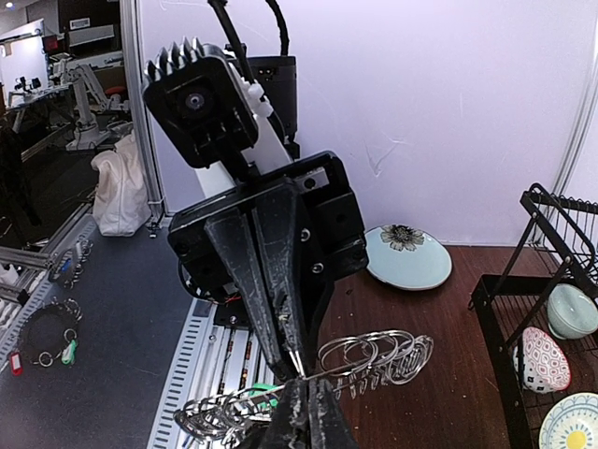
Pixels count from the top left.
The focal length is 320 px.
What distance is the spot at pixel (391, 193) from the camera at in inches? 27.2 inches
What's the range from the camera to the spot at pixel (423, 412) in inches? 14.6 inches
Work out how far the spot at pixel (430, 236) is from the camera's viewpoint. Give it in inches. 26.5 inches
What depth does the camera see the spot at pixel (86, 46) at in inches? 142.6 inches
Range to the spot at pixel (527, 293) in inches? 20.3 inches
